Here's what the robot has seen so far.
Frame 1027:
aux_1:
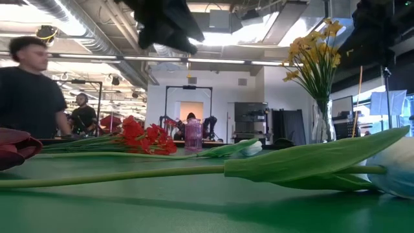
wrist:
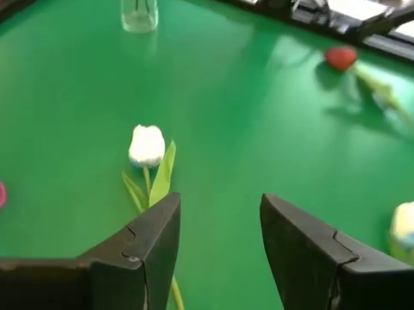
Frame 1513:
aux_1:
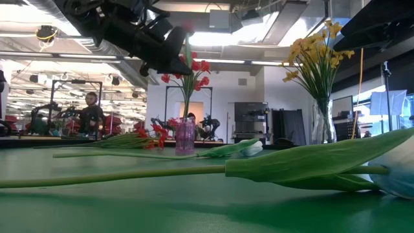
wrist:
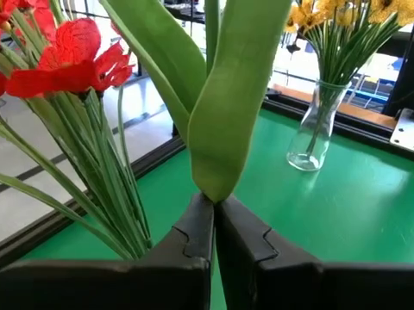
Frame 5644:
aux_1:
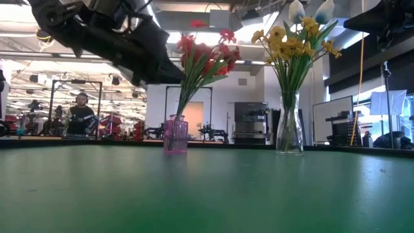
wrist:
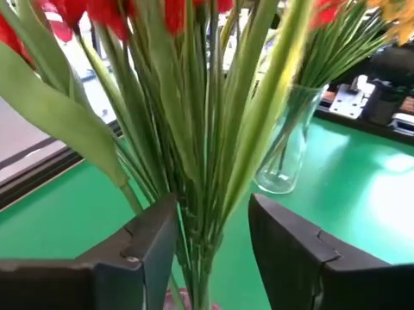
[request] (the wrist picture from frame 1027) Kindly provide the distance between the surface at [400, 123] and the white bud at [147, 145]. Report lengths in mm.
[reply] About 359 mm
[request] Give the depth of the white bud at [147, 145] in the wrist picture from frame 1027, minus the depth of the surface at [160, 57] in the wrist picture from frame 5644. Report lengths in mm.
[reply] 201 mm
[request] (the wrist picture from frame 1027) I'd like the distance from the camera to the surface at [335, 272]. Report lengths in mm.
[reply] About 61 mm
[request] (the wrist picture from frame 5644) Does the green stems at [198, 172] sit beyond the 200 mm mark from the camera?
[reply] No
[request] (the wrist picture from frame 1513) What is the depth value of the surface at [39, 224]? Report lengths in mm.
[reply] About 325 mm
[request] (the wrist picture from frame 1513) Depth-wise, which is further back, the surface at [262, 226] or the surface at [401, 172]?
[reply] The surface at [401, 172]
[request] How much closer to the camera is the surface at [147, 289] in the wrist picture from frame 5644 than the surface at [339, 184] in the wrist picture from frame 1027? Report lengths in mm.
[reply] 276 mm
